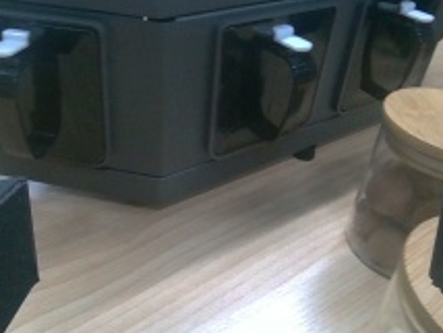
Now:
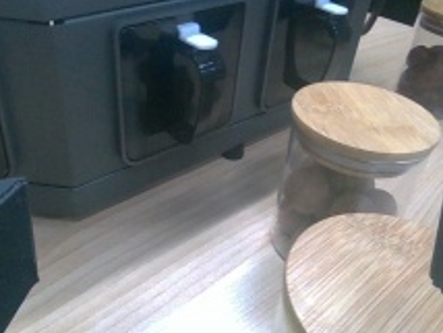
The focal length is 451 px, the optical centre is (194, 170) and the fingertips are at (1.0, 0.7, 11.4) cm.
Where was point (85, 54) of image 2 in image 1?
[189, 51]
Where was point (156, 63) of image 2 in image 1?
[246, 62]
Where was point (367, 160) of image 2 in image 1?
out of view
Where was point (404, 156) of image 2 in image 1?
out of view
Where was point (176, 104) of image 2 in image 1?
[262, 103]
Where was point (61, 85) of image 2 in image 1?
[164, 79]
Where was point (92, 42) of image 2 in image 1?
[197, 40]
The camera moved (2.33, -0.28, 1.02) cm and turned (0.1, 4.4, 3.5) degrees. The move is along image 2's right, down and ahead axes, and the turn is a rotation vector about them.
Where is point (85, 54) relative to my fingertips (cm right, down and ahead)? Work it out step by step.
In image 1: (189, 51)
Lens distortion: small
Corrected for the turn = (189, 51) rotated by (-0.1, -4.4, -3.5) degrees = (147, 53)
Shift in x = 147 - 85 = 62 px
Pixels from centre = 147 - 194 = -47 px
Depth = (focal length * move right - pixels from centre * move ahead) / shift = (451 * 2.33 - (-47) * 1.02) / 62 = (1050.83 - (-47.94)) / 62 = 1098.77 / 62 = 17.7 cm
Right of the camera = (x - centre x) * depth / focal length = (85 - 194) * 17.7 / 451 = -4.3 cm
Down from the camera = (y - centre y) * depth / focal length = (54 - 170) * 17.7 / 451 = -4.6 cm
Offset = (right, down, depth) - fingertips = (-4.3, -4.6, 17.7) - (1.0, 0.7, 11.4) = (-5.3, -5.3, 6.3) cm
Between the fingers? no
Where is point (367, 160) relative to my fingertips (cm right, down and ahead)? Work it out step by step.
In image 1: out of view, so can't triangulate
Estimated depth ≈ 14.6 cm
Right of the camera = (x - centre x) * depth / focal length = (367 - 194) * 14.6 / 451 = 5.6 cm
Down from the camera = (y - centre y) * depth / focal length = (160 - 170) * 14.6 / 451 = -0.3 cm
Offset = (right, down, depth) - fingertips = (5.6, -0.3, 14.6) - (1.0, 0.7, 11.4) = (4.6, -1.0, 3.2) cm
Between the fingers? no
